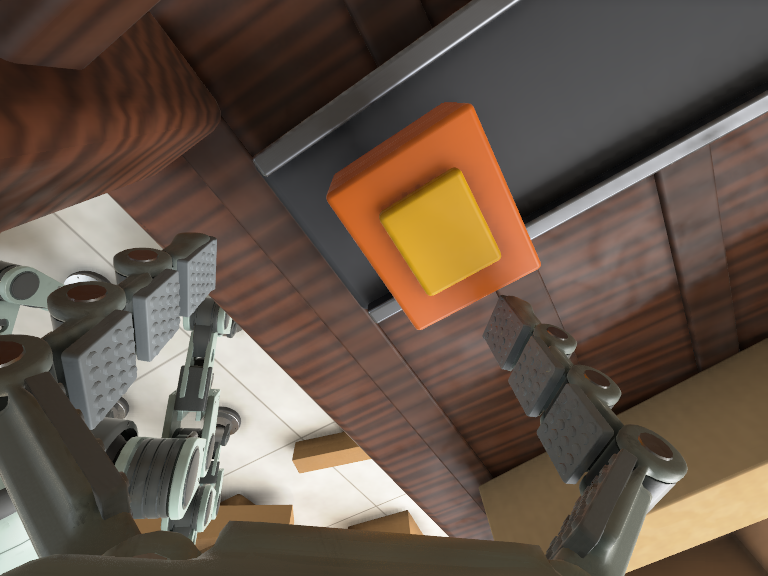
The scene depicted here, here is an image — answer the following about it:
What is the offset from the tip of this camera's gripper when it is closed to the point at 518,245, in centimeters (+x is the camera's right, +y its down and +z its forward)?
(5.4, -1.5, -3.1)

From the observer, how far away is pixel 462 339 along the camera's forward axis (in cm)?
25.4

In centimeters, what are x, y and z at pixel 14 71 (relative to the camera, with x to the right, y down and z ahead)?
(-7.8, -4.5, 7.5)

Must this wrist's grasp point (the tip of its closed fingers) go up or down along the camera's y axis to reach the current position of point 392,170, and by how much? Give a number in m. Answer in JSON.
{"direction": "up", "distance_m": 0.036}

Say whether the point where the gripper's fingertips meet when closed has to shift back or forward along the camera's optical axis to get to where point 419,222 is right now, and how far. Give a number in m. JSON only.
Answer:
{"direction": "back", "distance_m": 0.041}

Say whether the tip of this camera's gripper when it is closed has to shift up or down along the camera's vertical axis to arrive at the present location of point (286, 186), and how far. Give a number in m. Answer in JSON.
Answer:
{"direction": "up", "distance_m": 0.050}

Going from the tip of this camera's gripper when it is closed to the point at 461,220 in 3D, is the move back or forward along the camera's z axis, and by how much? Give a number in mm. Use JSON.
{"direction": "back", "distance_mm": 40}

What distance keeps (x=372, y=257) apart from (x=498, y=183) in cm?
4.5

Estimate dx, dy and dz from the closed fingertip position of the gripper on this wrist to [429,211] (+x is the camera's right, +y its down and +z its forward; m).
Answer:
(0.023, -0.024, -0.042)

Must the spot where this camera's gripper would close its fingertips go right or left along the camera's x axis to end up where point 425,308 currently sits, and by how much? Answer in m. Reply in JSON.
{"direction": "right", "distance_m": 0.024}

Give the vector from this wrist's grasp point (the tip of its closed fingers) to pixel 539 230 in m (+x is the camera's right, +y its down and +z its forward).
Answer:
(0.086, -0.030, 0.028)

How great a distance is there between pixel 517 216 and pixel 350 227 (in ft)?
0.175

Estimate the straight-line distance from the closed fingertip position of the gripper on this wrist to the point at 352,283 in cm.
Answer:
4.8

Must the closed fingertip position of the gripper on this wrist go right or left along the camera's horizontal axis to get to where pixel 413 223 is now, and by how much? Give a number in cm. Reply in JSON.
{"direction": "right", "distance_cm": 1.8}

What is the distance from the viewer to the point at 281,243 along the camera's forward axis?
8.23 inches

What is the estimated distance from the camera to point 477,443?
307 mm

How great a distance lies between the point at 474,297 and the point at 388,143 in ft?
0.200

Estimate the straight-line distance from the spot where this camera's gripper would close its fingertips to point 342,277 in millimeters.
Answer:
48

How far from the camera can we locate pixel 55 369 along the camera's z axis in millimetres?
77

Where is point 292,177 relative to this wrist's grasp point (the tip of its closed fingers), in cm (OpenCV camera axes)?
(-3.4, -5.3, 1.9)
